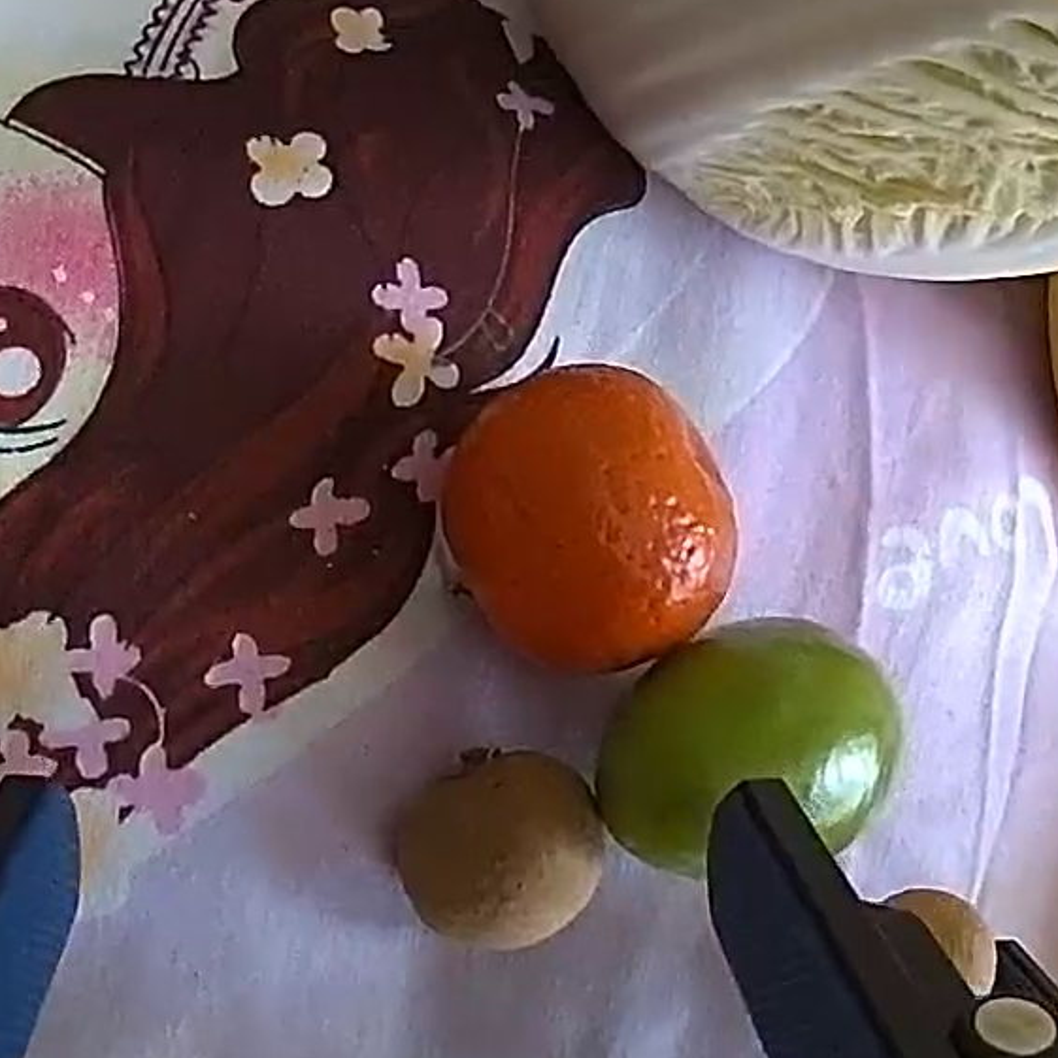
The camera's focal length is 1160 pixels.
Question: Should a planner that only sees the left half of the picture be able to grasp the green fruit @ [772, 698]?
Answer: no

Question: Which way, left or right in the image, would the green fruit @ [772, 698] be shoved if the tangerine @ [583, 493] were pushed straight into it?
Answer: right

